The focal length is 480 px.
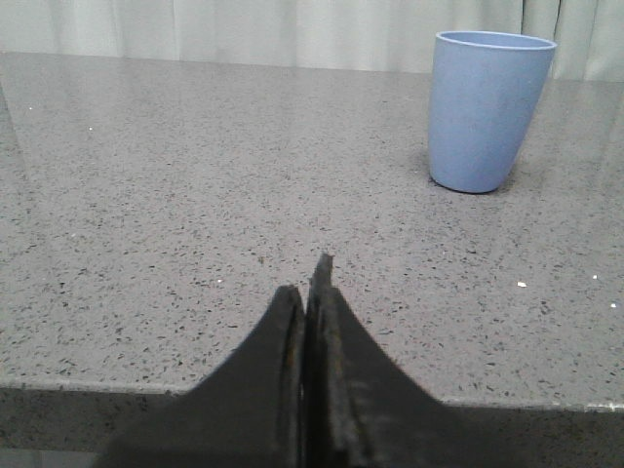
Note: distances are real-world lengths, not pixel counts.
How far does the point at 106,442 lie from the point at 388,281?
0.147m

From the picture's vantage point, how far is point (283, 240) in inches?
11.27

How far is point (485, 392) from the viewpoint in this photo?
0.191 metres

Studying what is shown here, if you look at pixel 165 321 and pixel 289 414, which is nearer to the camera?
pixel 289 414

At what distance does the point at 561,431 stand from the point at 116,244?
0.775 ft

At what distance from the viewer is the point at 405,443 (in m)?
0.061

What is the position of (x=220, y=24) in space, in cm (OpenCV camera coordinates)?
(-13.8, -28.2, 72.2)

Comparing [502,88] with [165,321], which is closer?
[165,321]

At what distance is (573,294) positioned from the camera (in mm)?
251

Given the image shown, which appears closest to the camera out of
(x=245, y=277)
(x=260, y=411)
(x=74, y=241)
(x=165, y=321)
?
(x=260, y=411)

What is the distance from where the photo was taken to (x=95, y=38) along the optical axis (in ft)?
2.431

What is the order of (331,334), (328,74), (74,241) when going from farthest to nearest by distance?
1. (328,74)
2. (74,241)
3. (331,334)

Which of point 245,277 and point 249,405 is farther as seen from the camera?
point 245,277

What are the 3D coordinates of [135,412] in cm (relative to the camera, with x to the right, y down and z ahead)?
(-6.8, 7.7, 18.5)

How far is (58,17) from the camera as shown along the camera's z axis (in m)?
0.728

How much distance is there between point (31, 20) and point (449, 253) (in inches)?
29.44

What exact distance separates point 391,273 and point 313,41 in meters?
0.566

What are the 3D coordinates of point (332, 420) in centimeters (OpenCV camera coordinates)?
(0.3, 3.1, 7.1)

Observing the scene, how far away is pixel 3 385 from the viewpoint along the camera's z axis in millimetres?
184

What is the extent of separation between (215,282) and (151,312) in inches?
1.40

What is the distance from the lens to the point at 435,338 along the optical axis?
217mm

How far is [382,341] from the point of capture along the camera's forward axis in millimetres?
213

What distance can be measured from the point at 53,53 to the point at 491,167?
70.8 cm
